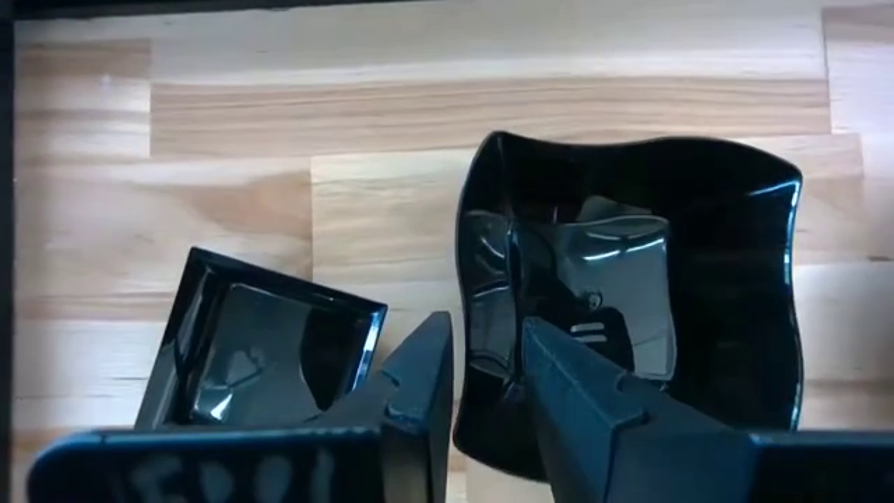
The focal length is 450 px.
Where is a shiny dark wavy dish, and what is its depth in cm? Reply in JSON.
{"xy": [625, 238], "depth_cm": 14.2}
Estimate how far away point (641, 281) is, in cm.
14.2
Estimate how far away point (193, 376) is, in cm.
14.1
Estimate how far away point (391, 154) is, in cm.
15.3
